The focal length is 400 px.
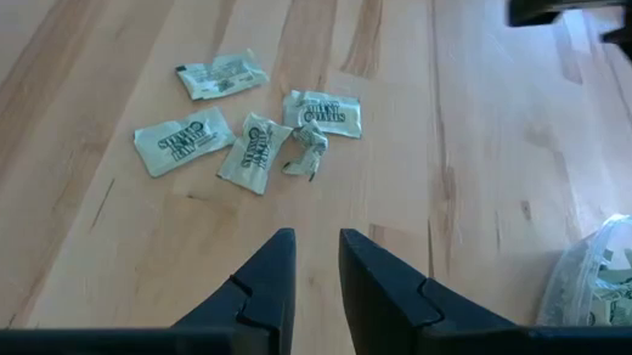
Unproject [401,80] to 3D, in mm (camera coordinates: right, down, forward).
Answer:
(72, -82, 344)

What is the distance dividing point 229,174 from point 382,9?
0.235m

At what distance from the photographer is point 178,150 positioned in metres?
0.250

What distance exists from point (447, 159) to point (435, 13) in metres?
0.172

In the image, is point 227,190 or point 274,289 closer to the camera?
point 274,289

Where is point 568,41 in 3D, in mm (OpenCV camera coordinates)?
(272, -146, 447)

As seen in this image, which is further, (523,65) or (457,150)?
(523,65)

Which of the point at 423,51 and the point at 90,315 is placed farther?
the point at 423,51

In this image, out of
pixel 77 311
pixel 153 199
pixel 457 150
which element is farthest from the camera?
pixel 457 150

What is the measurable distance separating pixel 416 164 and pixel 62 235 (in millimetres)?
240

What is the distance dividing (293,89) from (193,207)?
122mm

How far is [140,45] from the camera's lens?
0.924 ft

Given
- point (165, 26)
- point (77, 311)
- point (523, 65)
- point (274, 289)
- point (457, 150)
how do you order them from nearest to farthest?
point (274, 289) → point (77, 311) → point (165, 26) → point (457, 150) → point (523, 65)

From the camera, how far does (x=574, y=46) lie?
0.446 m

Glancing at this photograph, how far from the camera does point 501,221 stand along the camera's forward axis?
0.304m

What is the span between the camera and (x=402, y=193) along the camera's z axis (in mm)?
289

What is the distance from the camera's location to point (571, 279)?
0.259 meters

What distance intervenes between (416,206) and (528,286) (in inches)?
3.71

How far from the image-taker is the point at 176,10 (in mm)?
307

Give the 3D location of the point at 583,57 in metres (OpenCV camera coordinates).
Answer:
(0.284, -0.127, 0.441)

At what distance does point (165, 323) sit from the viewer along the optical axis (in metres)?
0.204

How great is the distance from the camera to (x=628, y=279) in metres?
0.265

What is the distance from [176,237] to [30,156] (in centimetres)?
10.0
